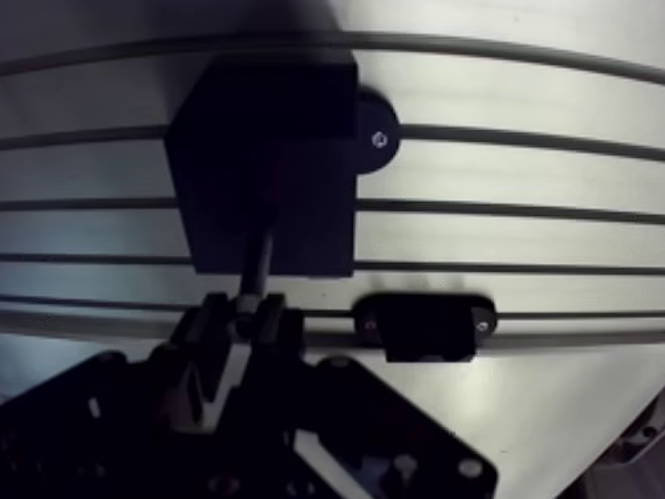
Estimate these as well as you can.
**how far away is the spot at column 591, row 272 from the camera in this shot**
Depth: 32.8 centimetres.

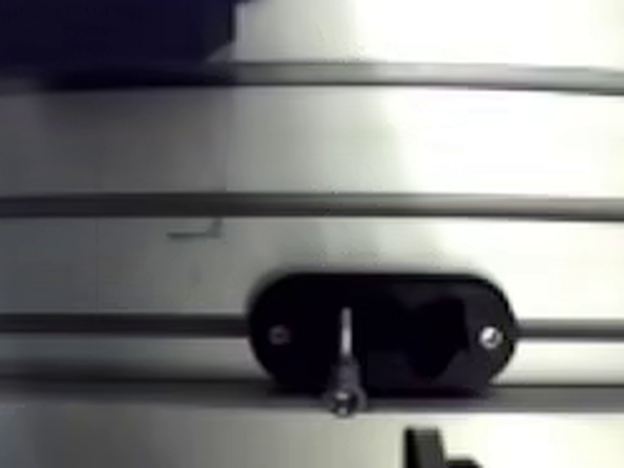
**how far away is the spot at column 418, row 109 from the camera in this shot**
Depth: 35.3 centimetres.

